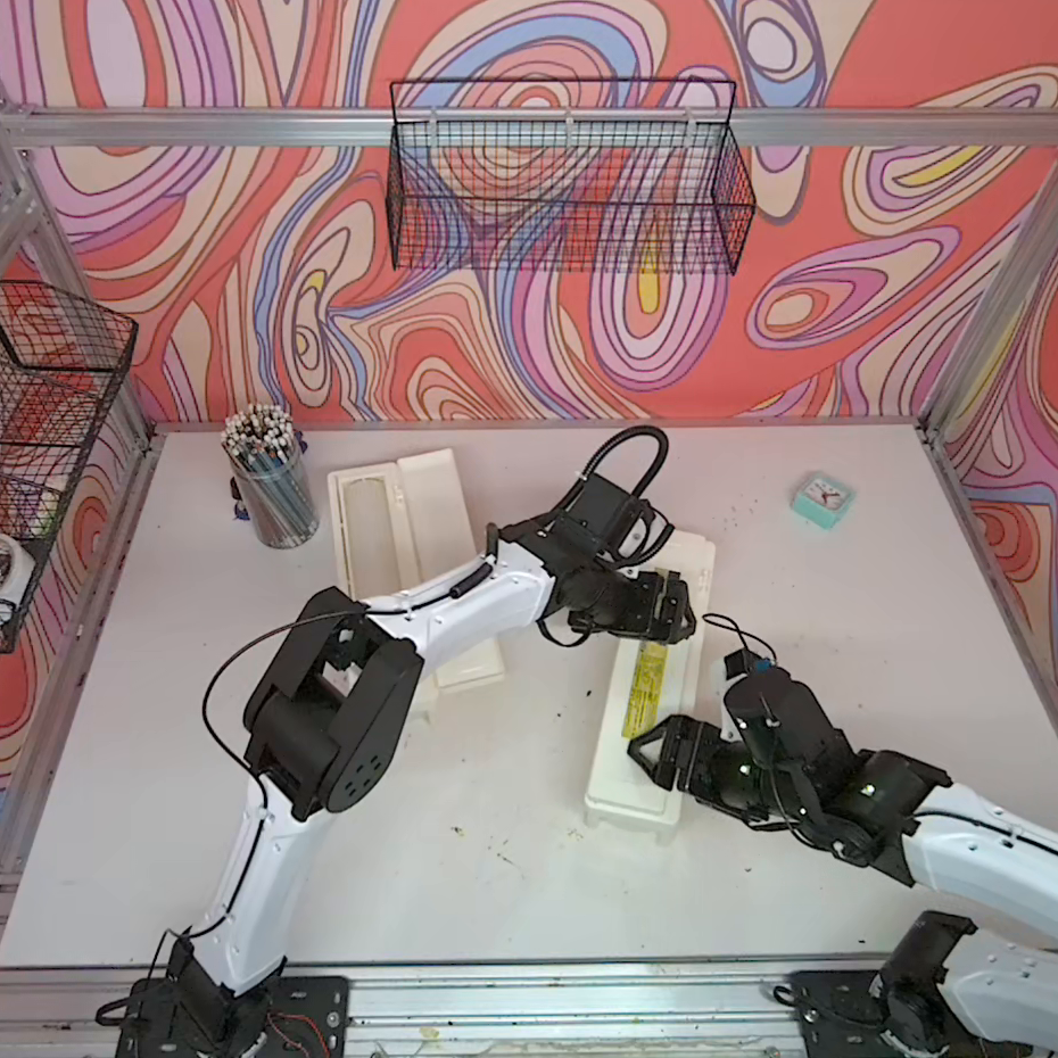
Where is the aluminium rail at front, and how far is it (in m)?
(444, 1052), 0.742 m
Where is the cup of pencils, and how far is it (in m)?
(263, 446), 0.955 m
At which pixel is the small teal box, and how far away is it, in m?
(823, 501), 1.112 m
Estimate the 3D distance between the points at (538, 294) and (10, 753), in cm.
84.5
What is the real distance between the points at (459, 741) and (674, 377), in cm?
61.5
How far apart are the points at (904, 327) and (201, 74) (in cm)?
93.5
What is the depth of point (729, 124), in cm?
88.7
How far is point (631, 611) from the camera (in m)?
0.841
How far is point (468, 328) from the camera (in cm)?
114.0
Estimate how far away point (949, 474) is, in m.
1.224
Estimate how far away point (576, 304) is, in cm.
111.5
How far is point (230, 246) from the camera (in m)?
1.042
